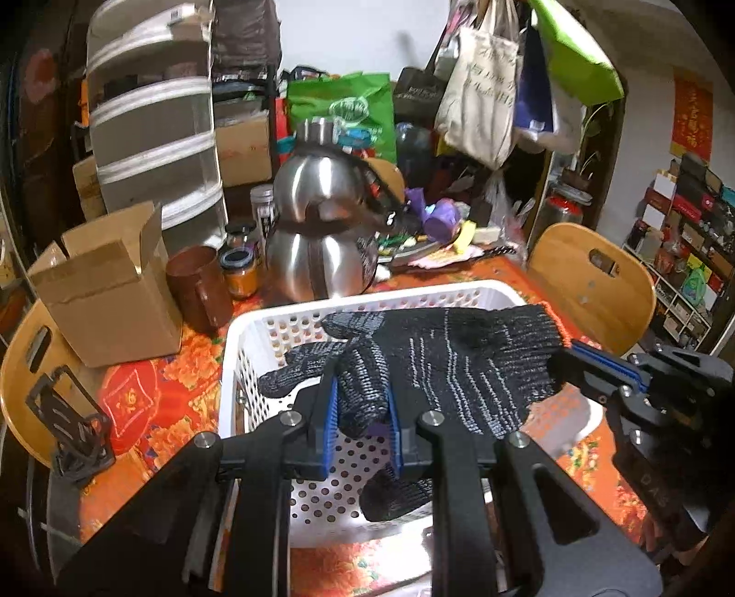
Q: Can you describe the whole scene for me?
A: A cluttered indoor room has a table covered with a red and orange floral cloth, where a robot gripper holds knitwear over a white plastic basket. A metal flask, a mug, jars and a cardboard box stand on the table, with wooden chairs beside it. Behind it are white stacked drawers, hanging bags and crowded shelves.
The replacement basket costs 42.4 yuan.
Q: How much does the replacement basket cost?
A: The replacement basket costs 42.4 yuan.
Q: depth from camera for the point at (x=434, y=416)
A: 3.0in
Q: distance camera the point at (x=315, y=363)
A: 5.1in
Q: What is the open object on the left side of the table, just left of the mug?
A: An open cardboard box
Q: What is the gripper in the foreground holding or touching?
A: It is gripping a dark knitted glove with light grey flecks.
